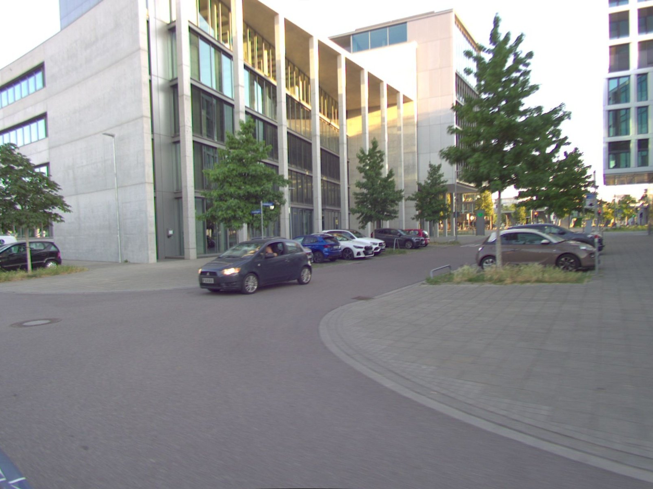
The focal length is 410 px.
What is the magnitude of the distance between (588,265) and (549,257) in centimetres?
106

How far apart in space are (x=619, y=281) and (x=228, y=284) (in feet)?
31.9

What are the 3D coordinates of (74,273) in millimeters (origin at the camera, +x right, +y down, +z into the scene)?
(-11686, 1289, 18333)

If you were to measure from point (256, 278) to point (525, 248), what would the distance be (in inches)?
355

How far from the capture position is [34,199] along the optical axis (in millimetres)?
17039

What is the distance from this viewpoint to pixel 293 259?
12523 millimetres

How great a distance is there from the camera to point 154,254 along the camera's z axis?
21653 mm

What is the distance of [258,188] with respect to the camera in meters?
17.0

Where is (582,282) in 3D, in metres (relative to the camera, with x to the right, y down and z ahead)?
(6.33, 0.91, 10.42)

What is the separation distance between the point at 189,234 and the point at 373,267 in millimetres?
11492

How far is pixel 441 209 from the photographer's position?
38643 millimetres

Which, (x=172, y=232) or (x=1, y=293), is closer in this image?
(x=1, y=293)

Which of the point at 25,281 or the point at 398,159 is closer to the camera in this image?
the point at 25,281

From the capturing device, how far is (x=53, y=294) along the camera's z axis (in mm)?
12307

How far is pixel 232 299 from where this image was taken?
10138mm

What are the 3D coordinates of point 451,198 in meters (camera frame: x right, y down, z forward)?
(20.15, -7.27, 66.78)

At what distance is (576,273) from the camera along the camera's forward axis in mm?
11266

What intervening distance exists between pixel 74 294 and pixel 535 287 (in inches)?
512

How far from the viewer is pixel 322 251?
21.1 metres

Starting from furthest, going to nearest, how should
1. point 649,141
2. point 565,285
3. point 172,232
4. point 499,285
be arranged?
point 649,141 > point 172,232 > point 499,285 > point 565,285

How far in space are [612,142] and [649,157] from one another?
376cm

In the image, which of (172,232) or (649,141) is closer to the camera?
(172,232)

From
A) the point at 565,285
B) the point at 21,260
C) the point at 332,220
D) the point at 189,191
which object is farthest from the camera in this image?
the point at 332,220
